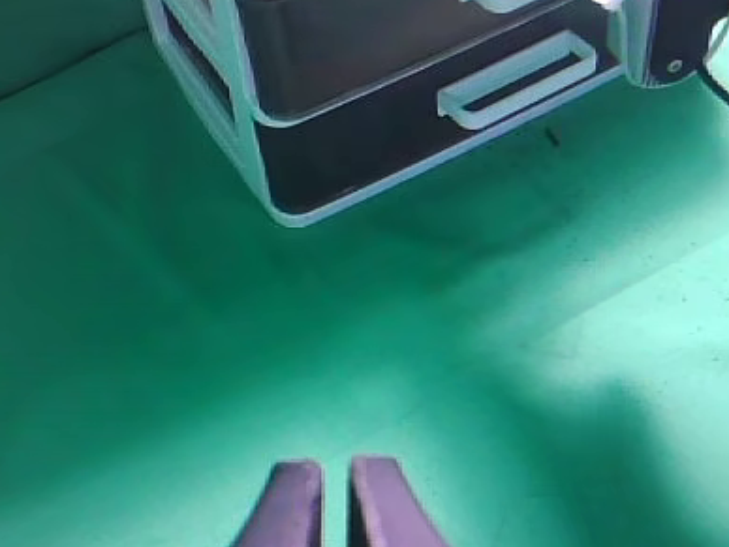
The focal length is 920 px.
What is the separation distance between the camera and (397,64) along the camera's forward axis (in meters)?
0.545

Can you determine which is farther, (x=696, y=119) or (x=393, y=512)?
(x=696, y=119)

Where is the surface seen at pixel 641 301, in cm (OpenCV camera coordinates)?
(16.6, 1.7, 56.5)

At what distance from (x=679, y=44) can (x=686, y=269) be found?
239 mm

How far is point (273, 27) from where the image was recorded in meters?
0.480

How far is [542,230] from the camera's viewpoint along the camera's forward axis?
1.974ft

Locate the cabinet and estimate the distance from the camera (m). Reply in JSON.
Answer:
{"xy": [267, 149], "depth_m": 0.559}

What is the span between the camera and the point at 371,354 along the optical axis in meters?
0.552

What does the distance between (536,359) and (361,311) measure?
0.109 metres

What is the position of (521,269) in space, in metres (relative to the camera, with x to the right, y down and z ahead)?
(0.098, -0.002, 0.583)

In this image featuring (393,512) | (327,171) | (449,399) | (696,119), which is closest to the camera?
(393,512)

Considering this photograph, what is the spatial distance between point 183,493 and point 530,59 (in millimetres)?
344

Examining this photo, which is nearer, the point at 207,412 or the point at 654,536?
the point at 654,536

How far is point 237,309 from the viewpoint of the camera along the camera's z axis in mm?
576

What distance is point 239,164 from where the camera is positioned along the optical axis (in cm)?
63.3

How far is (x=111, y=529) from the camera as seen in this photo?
493 mm

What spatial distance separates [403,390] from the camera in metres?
0.537

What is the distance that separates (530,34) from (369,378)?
0.796 feet
